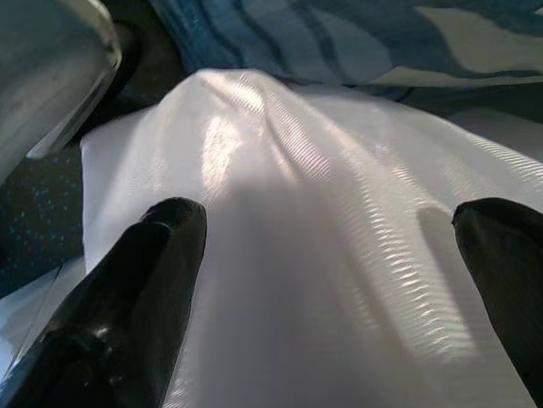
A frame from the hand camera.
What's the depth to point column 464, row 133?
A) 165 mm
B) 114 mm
A
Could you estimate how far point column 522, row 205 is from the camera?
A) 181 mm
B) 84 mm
B
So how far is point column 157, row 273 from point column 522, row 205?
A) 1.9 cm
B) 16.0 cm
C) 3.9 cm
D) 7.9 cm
D
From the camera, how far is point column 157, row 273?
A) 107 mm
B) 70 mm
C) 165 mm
B
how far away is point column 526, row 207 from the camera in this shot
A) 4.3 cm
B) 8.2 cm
B
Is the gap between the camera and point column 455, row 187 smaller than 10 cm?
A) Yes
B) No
B
